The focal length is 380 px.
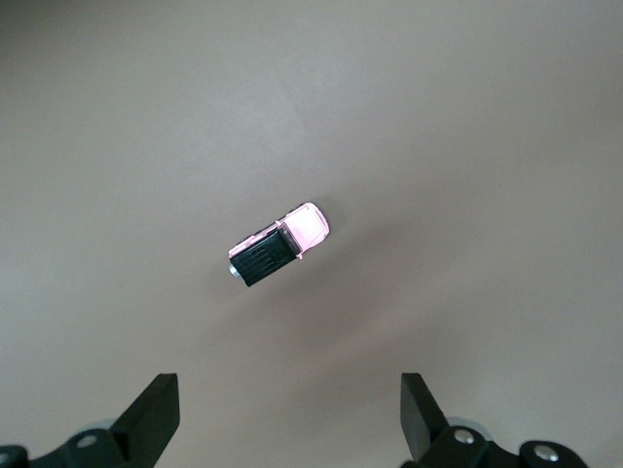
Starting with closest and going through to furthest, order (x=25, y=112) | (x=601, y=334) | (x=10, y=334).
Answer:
(x=25, y=112) → (x=10, y=334) → (x=601, y=334)

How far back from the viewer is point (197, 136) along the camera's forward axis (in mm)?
459

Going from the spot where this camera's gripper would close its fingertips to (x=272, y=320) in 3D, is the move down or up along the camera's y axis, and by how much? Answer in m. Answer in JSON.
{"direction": "down", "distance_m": 0.049}

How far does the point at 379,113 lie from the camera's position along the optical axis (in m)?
0.46

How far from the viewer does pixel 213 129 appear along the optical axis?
459 mm

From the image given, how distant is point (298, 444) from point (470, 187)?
0.44 m

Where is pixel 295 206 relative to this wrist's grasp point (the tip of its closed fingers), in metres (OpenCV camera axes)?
(-0.014, -0.103, 0.319)

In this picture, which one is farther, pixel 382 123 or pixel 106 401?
pixel 106 401

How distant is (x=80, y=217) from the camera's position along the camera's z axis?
1.554 ft

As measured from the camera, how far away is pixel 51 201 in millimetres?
468

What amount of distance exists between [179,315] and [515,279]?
18.06 inches

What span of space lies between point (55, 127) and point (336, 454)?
58.2cm

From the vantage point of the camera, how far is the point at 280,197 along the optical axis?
0.48 meters

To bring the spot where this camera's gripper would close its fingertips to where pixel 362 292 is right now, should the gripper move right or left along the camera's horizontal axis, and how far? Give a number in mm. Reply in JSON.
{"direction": "right", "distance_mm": 75}

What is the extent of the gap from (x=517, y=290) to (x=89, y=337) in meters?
0.59

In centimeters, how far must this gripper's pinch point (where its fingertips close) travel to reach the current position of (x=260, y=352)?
37.5

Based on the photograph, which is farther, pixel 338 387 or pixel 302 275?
pixel 338 387

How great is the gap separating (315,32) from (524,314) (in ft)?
1.51

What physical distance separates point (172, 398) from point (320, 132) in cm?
37.7

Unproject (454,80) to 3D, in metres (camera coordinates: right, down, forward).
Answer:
(0.170, -0.192, 0.457)

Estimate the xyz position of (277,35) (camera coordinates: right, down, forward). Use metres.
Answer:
(-0.043, -0.237, 0.440)

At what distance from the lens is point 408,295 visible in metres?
0.51

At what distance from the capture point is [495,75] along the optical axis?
1.503ft

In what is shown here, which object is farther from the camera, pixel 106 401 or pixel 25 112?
pixel 106 401

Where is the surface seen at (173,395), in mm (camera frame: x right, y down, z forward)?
(-55, 62, 147)

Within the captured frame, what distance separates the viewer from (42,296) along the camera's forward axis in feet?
1.62

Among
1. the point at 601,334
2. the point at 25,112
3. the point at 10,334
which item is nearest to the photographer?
the point at 25,112
